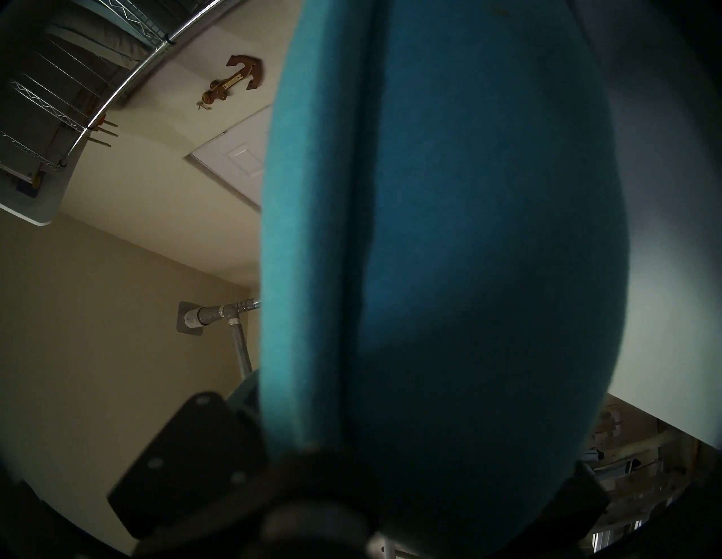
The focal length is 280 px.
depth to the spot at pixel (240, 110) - 116 centimetres
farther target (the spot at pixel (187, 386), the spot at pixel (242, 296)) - the spot at pixel (242, 296)
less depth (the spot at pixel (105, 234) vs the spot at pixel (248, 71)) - the spot at pixel (248, 71)
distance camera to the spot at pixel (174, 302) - 230 centimetres
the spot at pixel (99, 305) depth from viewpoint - 170 centimetres
